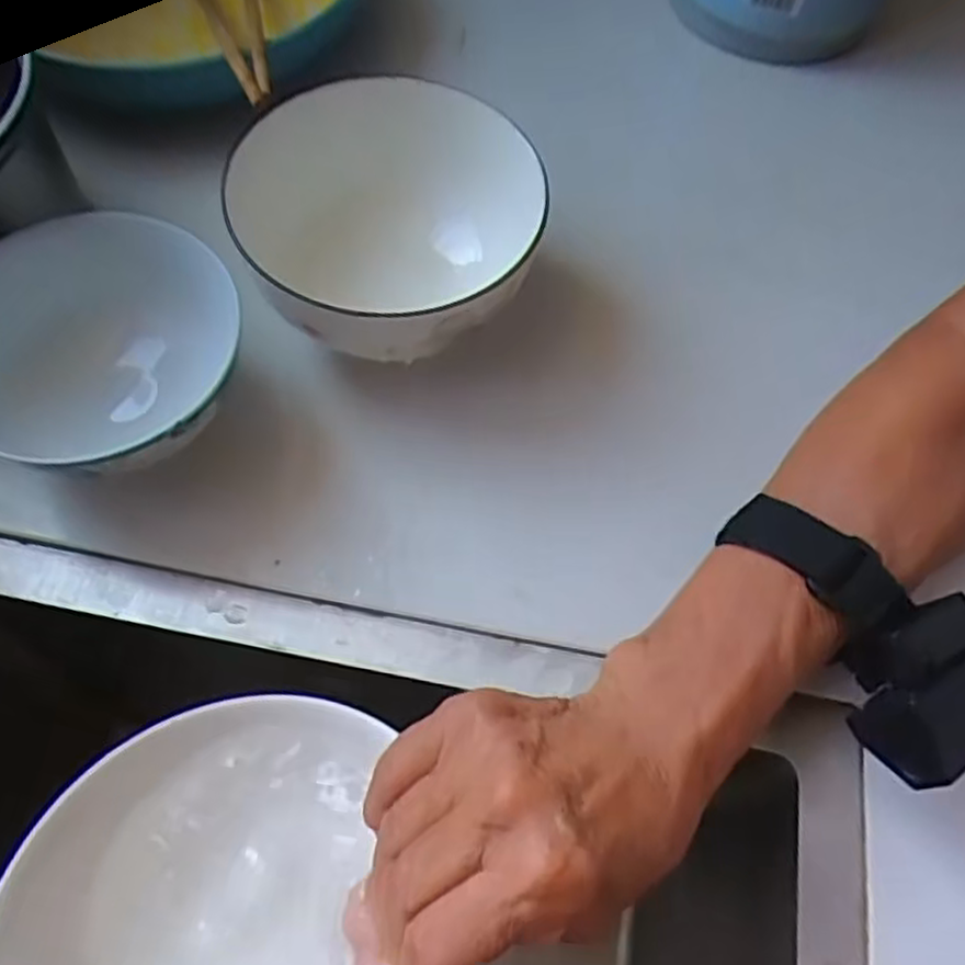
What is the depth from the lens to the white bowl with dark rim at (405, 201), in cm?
35.3
